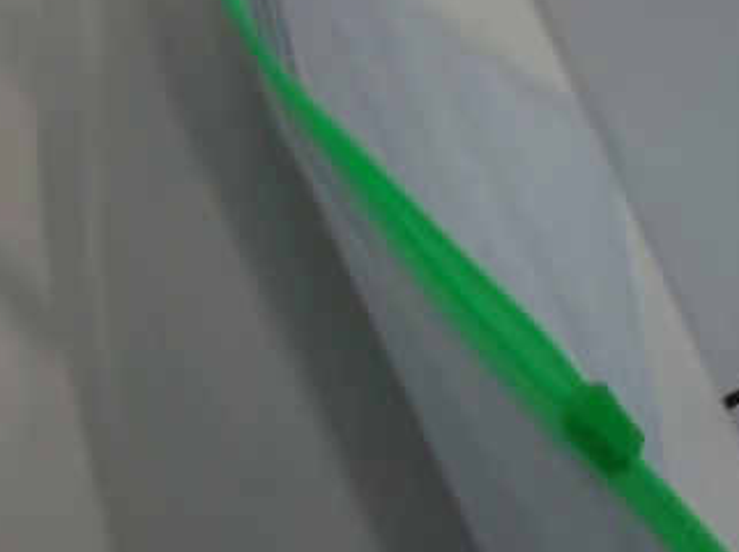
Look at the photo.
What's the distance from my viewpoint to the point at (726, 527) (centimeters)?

Its depth is about 42.8 centimeters.

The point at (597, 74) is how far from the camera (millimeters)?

It's roughly 477 millimeters from the lens.

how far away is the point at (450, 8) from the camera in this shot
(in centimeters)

44.7 centimeters or so.

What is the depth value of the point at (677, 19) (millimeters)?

It's about 452 millimeters away.

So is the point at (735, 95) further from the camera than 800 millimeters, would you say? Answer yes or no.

no

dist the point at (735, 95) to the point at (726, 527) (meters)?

I get 0.137 meters.

